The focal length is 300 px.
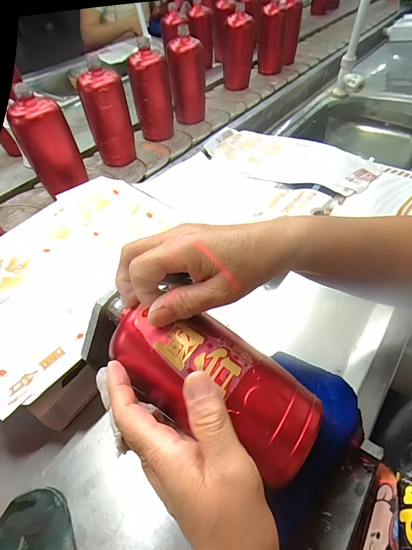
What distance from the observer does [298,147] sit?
2.095ft

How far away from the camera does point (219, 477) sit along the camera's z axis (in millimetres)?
157

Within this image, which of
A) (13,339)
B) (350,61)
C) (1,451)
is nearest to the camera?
(1,451)

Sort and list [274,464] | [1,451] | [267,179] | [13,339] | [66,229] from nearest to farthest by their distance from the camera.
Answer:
[274,464]
[1,451]
[13,339]
[66,229]
[267,179]

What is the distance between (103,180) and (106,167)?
150 millimetres

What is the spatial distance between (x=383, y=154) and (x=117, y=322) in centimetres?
80.6

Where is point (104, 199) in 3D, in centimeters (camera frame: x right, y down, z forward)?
(-17.0, -12.7, 50.2)

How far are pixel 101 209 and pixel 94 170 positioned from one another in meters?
0.211

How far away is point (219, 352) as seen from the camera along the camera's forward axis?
21.8cm

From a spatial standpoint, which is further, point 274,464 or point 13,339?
point 13,339

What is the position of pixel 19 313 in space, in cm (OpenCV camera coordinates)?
(-23.5, 4.9, 37.7)

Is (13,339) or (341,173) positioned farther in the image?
(341,173)

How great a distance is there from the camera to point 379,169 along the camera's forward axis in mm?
568

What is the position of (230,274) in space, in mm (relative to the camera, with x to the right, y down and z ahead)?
(16, 0, 202)

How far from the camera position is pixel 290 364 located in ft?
0.954

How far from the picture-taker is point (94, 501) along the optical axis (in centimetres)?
27.7

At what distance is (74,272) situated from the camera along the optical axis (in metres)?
0.427

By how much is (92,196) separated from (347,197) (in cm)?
43.8

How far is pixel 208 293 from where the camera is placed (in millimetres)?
207

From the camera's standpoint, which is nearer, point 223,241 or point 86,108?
point 223,241

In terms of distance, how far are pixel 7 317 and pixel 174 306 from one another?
280 mm

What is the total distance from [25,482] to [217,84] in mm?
1070

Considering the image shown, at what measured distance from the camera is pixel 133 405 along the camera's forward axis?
198mm
